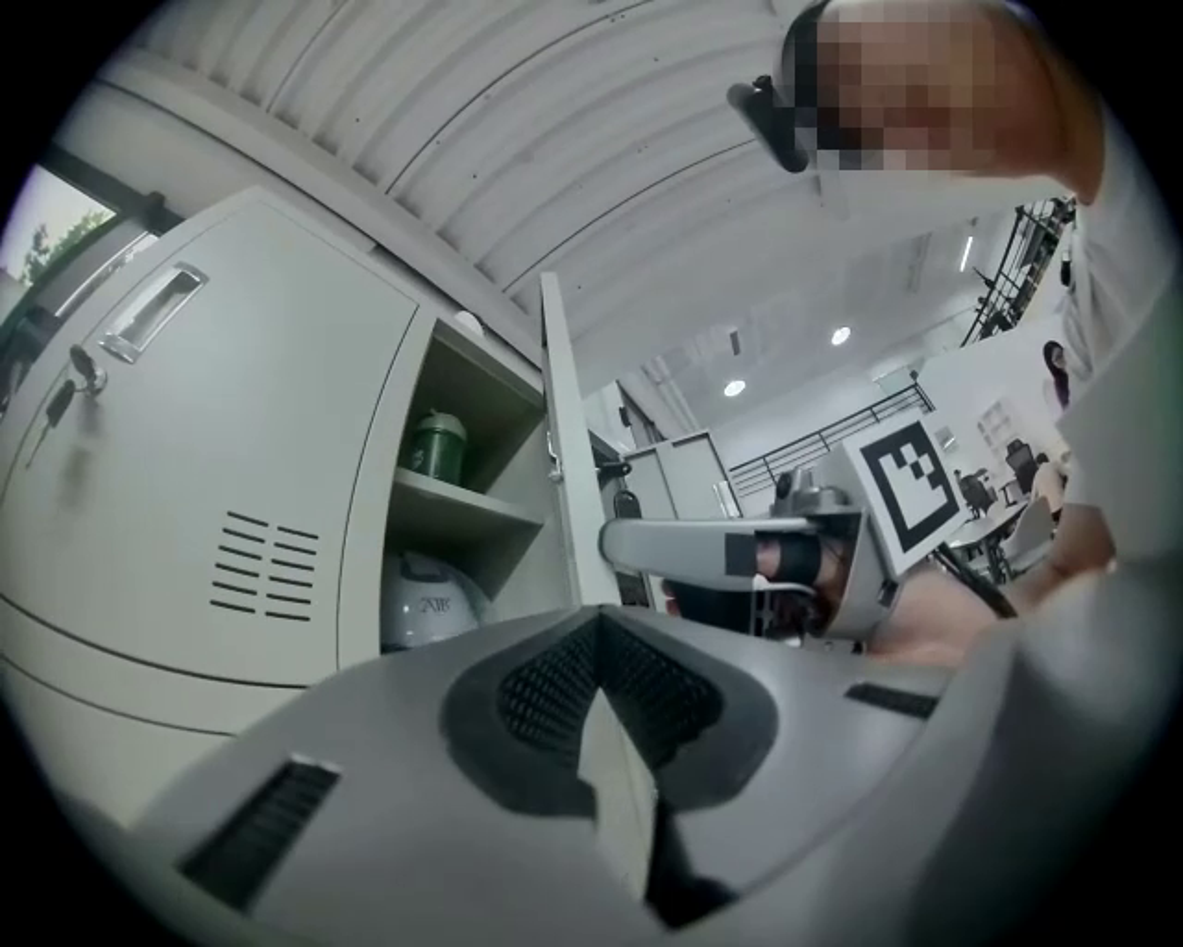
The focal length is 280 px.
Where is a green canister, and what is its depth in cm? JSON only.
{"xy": [435, 448], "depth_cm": 37.0}
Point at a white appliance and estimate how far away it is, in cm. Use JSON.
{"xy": [431, 600], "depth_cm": 32.7}
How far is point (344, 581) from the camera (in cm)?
14.8
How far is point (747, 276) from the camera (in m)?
1.125
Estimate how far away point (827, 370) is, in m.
4.883
